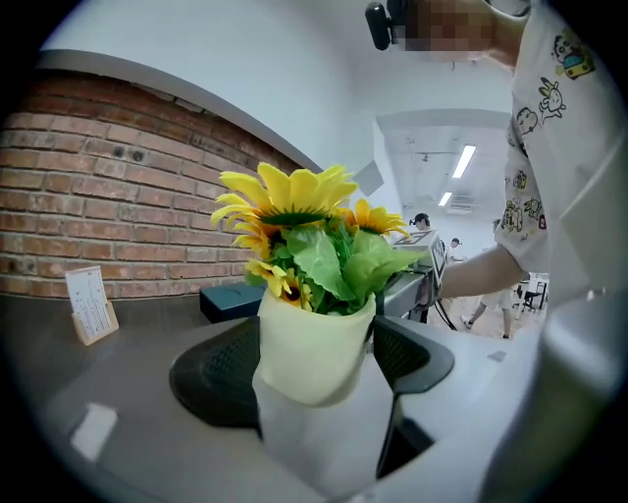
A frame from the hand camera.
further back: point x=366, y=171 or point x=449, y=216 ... point x=449, y=216
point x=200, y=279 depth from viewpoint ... 18.2 in
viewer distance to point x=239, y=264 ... 23.4 in
